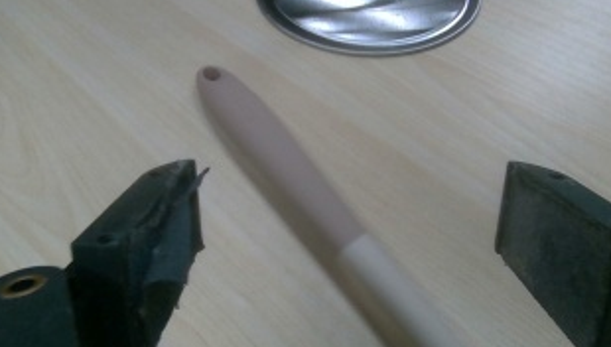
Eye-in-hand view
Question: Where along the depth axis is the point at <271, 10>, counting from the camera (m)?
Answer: 0.263 meters

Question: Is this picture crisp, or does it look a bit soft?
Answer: A bit soft and grainy

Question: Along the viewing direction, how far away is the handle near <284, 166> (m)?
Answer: 0.196 meters

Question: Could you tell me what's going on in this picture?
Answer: A long, rounded object with a small hole near its tip lies diagonally on a light wood-grain surface, with a shiny round metal item partly in view beyond it. Dark gripper jaws come in from the left and right sides.

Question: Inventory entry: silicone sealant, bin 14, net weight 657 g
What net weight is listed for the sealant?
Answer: The listed net weight is 657 g.

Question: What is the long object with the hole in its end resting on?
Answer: It is resting on a light wood-grain surface.

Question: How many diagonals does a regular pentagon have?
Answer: Five

